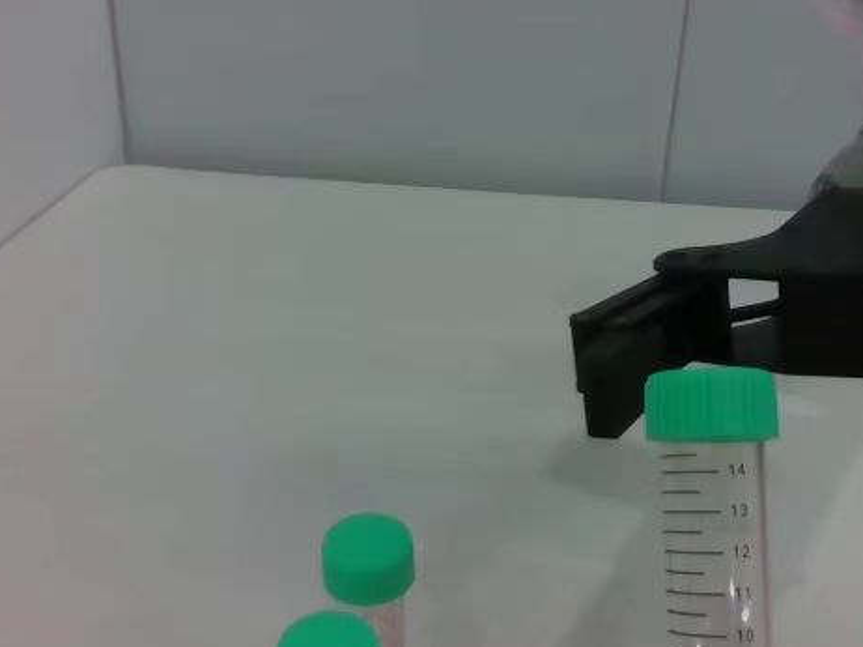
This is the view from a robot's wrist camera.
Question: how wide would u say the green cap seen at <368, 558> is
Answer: 0.8 inches

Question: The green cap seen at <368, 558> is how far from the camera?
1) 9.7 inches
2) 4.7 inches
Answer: 1)

